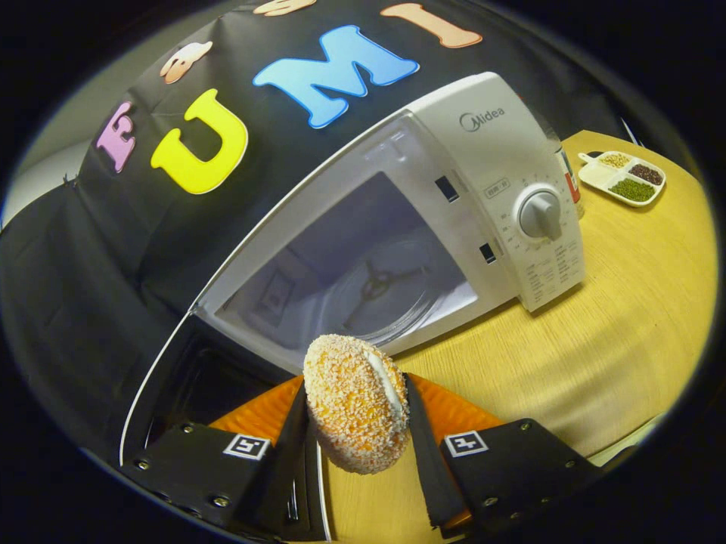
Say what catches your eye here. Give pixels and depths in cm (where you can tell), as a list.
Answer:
- can (571,183)
- table (595,340)
- round sesame-crusted bun (353,415): 9.3 cm

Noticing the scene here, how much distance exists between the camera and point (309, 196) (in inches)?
6.60

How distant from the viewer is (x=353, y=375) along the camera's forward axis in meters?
0.108

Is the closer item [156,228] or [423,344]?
[423,344]

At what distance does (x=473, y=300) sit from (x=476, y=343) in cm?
5.7

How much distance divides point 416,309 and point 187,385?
0.277 metres

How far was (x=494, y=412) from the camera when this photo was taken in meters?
0.168

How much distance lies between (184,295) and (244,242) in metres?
0.719

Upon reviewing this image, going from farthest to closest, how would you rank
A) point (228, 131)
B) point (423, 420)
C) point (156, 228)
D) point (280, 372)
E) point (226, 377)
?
point (156, 228) → point (228, 131) → point (280, 372) → point (226, 377) → point (423, 420)

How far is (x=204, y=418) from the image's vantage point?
0.487 feet

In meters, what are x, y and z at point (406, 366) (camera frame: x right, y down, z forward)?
(0.055, 0.131, 0.275)

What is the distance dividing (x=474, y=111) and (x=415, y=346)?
288mm

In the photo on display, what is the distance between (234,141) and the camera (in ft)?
1.621

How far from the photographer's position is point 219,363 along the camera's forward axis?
0.215 meters

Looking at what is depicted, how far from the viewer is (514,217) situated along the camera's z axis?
0.151 m

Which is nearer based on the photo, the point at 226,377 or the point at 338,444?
the point at 338,444

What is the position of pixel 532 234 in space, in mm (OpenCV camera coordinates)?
(133, -34, 154)

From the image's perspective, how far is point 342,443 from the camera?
86 mm
